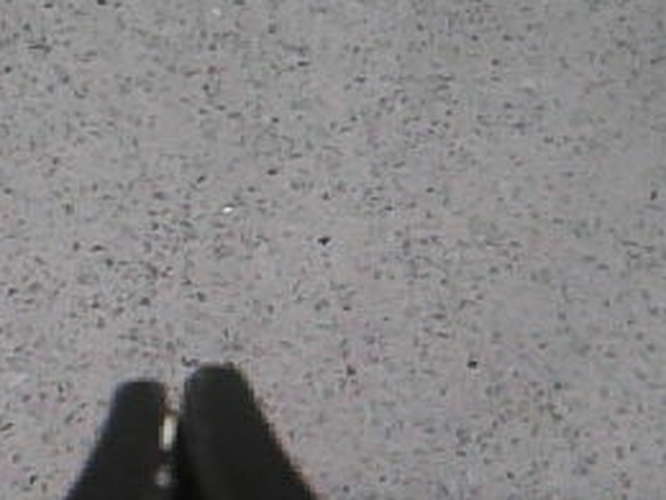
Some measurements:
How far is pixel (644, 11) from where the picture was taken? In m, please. 0.387 meters
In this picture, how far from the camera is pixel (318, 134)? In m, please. 0.350 meters
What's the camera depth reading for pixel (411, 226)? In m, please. 0.340 meters
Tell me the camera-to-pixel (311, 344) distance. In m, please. 0.319 meters
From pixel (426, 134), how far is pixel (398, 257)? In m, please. 0.040 meters
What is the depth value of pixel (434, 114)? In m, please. 0.359 meters
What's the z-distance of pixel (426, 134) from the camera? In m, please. 0.355 meters
